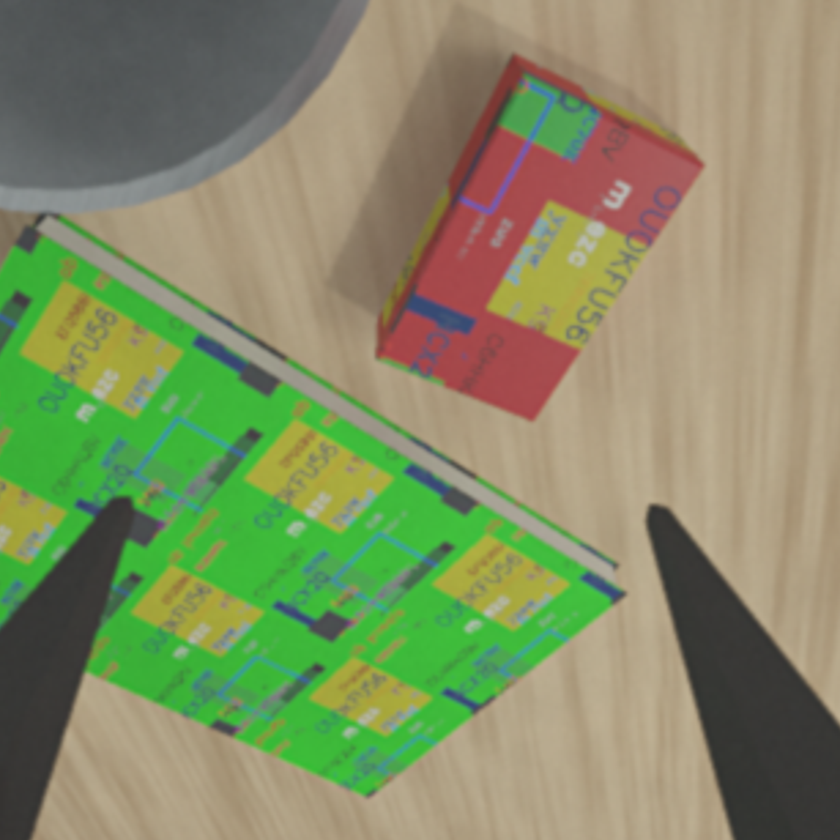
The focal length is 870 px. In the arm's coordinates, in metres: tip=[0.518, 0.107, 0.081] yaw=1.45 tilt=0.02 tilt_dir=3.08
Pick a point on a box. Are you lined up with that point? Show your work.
Box: at (532, 239)
Going straight down, the gripper lands at: (396, 219)
Offset right in the image: about 0.031 m
Offset up in the image: about 0.005 m, ignoring height (the point only appears below the landing spot because of the viewpoint)
Image right, in the arm's axes = (cos(yaw), sin(yaw)) = (cos(1.45), sin(1.45)) = (0.121, 0.993)
Image up, in the arm's axes = (-sin(yaw), cos(yaw)) = (-0.993, 0.121)
Move = offset right * image right + offset up * image up = 0.031 * (0.121, 0.993) + 0.005 * (-0.993, 0.121) = (-0.001, 0.031) m
New position = tip + move = (0.518, 0.107) + (-0.001, 0.031) = (0.517, 0.138) m
Distance to move = sqrt((-0.001)^2 + 0.031^2) = 0.031 m
Lined up (within 0.02 m)? 0.031 >= 0.02, so no
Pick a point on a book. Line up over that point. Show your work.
Book: at (244, 529)
Going straight down, the gripper lands at: (396, 219)
Offset right in the image: about -0.043 m
Offset up in the image: about -0.092 m
Image right, in the arm's axes = (cos(yaw), sin(yaw)) = (cos(1.45), sin(1.45)) = (0.121, 0.993)
Image up, in the arm's axes = (-sin(yaw), cos(yaw)) = (-0.993, 0.121)
Move = offset right * image right + offset up * image up = -0.043 * (0.121, 0.993) + (-0.092) * (-0.993, 0.121) = (0.086, -0.054) m
New position = tip + move = (0.518, 0.107) + (0.086, -0.054) = (0.604, 0.053) m
Distance to move = sqrt(0.086^2 + (-0.054)^2) = 0.102 m
Lined up before the move (within 0.02 m)? 0.102 >= 0.02, so no
